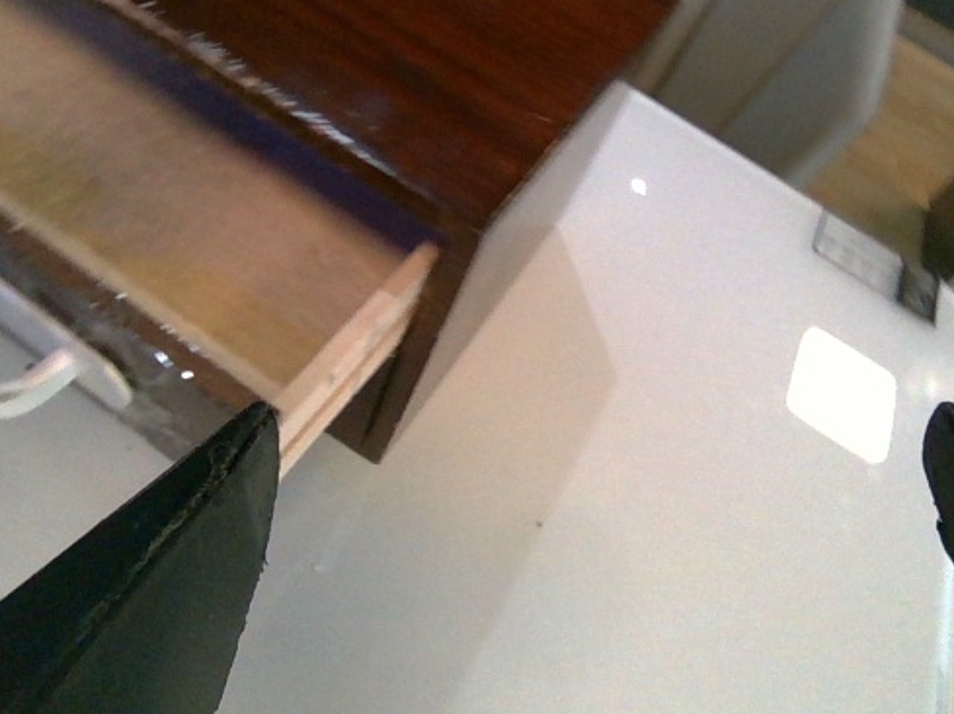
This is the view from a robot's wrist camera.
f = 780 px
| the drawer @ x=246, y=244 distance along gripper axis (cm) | 22.9 |
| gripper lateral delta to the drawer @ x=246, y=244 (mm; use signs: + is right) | -137 |
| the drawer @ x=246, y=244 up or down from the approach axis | down |
